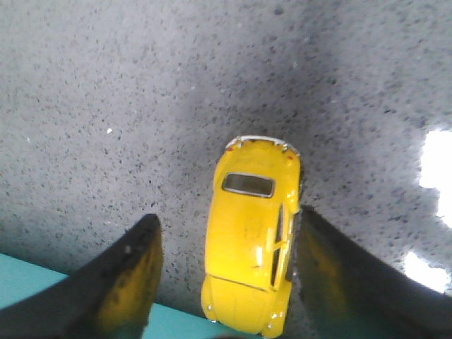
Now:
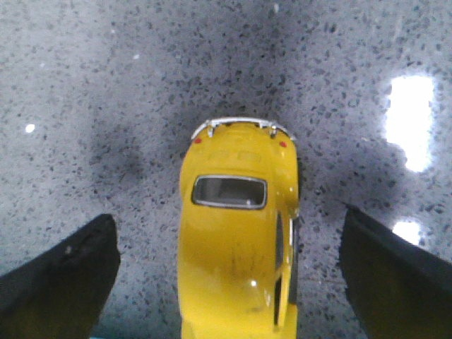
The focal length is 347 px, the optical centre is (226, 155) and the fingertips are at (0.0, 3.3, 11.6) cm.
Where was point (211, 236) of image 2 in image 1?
[232, 212]
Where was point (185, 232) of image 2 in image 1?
[214, 206]
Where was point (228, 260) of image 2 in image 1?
[242, 230]
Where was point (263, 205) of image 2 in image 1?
[270, 195]
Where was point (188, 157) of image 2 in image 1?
[222, 159]
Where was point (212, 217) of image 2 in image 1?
[234, 199]
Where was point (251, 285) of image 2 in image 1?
[256, 249]
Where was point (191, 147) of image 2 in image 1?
[225, 153]
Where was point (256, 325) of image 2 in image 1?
[256, 279]
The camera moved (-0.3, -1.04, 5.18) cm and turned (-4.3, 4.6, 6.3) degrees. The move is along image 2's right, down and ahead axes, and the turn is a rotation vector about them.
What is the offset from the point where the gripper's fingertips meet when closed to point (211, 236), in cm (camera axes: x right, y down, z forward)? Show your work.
Match in image 1: (232, 212)
Lens distortion: small
Without the rotation = (232, 212) rotated by (4.3, -4.6, -6.3) degrees = (209, 186)
Shift in y = 186 - 236 = -50 px
Pixels from centre = 186 - 155 = 31 px
Depth = (focal length × move down - pixels from centre × move ahead) / shift = (347 × (-1.04) - 31 × 5.18) / (-50) = (-360.88 - 160.58) / (-50) = -521.46 / (-50) = 10.4 cm
Right of the camera = (x - centre x) × depth / focal length = (211 - 226) × 10.4 / 347 = -0.4 cm
Down from the camera = (y - centre y) × depth / focal length = (236 - 155) × 10.4 / 347 = 2.4 cm
Offset = (right, down, depth) - fingertips = (-0.4, 2.4, 10.4) - (0.0, 3.3, 11.6) = (-0.4, -0.9, -1.2) cm
Between the fingers? maybe
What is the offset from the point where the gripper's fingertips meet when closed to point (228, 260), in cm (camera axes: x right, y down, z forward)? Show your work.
Match in image 1: (242, 230)
Lens distortion: small
Without the rotation = (242, 230) rotated by (4.3, -4.6, -6.3) degrees = (221, 202)
Shift in y = 202 - 260 = -58 px
Pixels from centre = 202 - 155 = 47 px
Depth = (focal length × move down - pixels from centre × move ahead) / shift = (347 × (-1.04) - 47 × 5.18) / (-58) = (-360.88 - 243.46) / (-58) = -604.34 / (-58) = 10.4 cm
Right of the camera = (x - centre x) × depth / focal length = (228 - 226) × 10.4 / 347 = 0.1 cm
Down from the camera = (y - centre y) × depth / focal length = (260 - 155) × 10.4 / 347 = 3.1 cm
Offset = (right, down, depth) - fingertips = (0.1, 3.1, 10.4) - (0.0, 3.3, 11.6) = (0.1, -0.2, -1.2) cm
Between the fingers? yes
